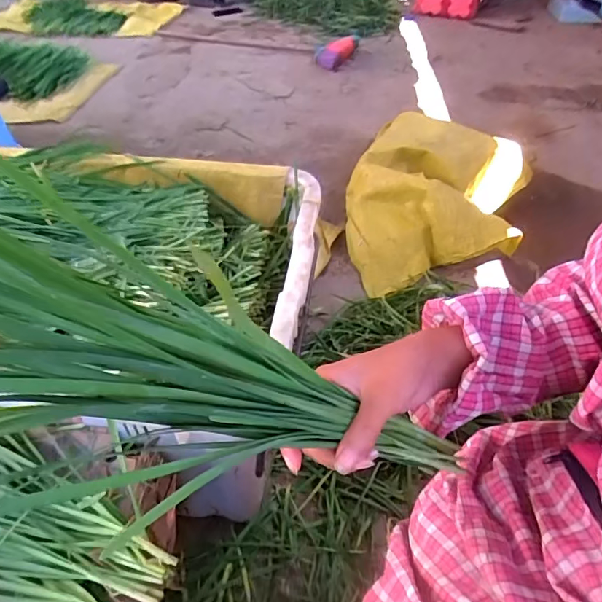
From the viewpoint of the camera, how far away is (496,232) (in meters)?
1.13

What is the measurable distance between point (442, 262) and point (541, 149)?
73.7cm

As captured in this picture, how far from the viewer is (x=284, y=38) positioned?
2.06 m

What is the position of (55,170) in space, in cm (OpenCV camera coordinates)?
(-41.0, -21.8, 80.7)

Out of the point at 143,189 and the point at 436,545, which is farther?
the point at 143,189

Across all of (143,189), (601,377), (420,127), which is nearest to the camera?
(601,377)

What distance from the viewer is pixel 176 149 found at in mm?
1515

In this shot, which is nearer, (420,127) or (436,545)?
(436,545)

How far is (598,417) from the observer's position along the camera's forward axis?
28.6cm

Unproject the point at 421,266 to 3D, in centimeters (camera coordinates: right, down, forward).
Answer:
(28.6, -8.2, 114.7)

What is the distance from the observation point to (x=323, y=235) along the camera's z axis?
4.033ft

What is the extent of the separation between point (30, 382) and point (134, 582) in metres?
0.29

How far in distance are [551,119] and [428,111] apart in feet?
1.43

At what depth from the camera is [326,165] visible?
4.879ft

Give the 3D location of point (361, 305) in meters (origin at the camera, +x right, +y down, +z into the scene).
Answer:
(0.131, 0.009, 1.042)

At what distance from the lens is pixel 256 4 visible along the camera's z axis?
228.1cm

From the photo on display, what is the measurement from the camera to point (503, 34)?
91.15 inches

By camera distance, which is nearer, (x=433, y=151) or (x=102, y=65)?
(x=433, y=151)

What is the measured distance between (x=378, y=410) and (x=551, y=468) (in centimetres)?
14.1

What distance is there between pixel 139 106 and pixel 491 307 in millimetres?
1728

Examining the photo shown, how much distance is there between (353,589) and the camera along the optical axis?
665 millimetres

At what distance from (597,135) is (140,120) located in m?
1.58

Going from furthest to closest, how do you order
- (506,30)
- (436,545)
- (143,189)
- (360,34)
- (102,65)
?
(506,30) → (360,34) → (102,65) → (143,189) → (436,545)
